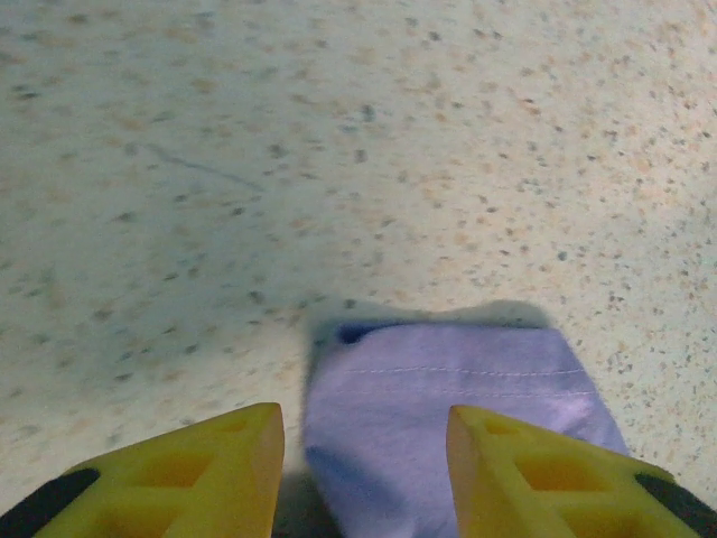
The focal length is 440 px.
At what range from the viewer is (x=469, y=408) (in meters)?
0.087

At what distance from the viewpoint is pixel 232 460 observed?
0.067m

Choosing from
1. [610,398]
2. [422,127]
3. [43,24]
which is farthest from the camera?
[610,398]

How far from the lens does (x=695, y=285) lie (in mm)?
165

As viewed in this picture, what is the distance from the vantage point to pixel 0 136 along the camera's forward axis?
0.092m

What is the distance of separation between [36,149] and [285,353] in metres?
0.074

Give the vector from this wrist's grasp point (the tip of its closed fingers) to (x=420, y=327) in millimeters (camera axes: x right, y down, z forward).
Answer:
(17, -17, 35)

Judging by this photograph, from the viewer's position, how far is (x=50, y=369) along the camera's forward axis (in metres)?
0.099

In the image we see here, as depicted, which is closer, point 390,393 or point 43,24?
point 43,24

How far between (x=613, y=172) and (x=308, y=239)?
0.107 metres

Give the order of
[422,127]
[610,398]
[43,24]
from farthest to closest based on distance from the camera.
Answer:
[610,398] > [422,127] > [43,24]

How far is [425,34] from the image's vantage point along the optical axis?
0.119 meters

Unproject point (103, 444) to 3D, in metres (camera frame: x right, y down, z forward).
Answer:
(-0.062, 0.043, 0.104)

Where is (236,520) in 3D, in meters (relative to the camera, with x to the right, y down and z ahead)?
(-0.018, 0.037, 0.064)

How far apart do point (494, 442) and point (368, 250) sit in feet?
0.205

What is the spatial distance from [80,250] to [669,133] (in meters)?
0.187

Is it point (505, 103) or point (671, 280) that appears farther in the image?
point (671, 280)

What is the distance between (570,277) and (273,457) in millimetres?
111

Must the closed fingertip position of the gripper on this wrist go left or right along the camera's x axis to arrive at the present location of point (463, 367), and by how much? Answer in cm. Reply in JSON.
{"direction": "right", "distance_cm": 3.1}

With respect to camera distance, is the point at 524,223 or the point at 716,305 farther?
the point at 716,305

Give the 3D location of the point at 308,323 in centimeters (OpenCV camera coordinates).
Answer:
(-1.3, 1.5, 11.8)

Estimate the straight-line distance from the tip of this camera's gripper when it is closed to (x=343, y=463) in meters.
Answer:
0.039

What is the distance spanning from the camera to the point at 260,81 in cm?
10.7

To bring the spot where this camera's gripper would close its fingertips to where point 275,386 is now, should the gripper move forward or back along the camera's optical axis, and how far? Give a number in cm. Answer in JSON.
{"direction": "forward", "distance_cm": 2.3}

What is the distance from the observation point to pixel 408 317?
0.127 meters

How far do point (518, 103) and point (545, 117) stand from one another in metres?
0.011

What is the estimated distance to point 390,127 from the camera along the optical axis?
0.119 meters
